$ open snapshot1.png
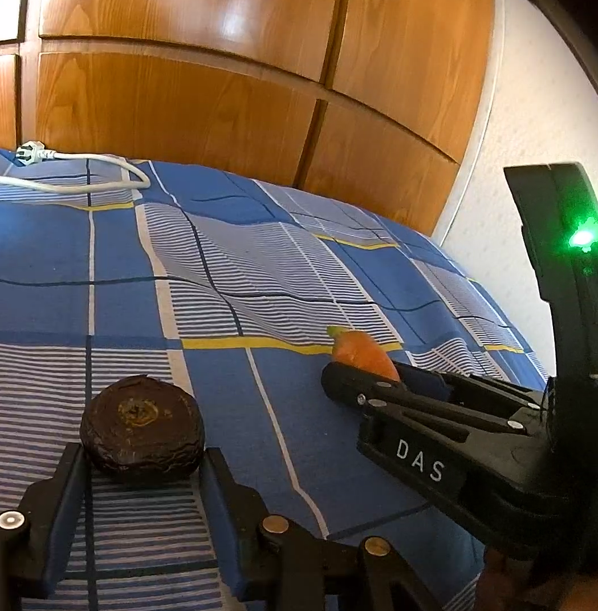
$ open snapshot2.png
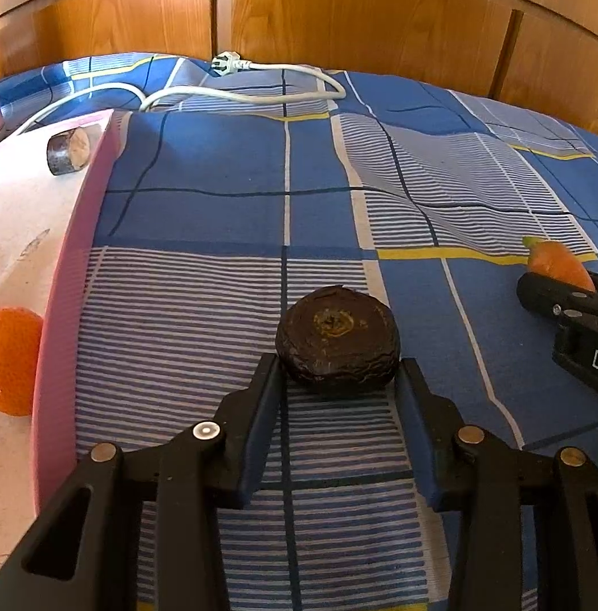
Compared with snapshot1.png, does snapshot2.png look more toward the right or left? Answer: left
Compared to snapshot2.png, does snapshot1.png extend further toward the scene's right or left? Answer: right
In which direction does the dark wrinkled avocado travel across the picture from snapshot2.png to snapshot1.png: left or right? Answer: left
